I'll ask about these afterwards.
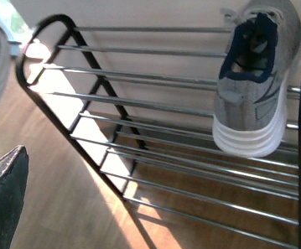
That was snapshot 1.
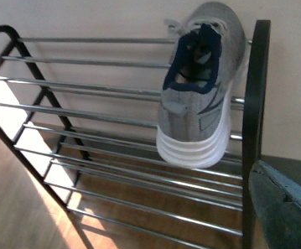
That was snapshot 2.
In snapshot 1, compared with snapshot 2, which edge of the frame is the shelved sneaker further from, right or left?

Left.

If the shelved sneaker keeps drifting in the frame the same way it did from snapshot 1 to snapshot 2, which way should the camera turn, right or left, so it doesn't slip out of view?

Left.

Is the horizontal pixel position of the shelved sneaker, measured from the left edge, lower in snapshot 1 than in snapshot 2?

No.

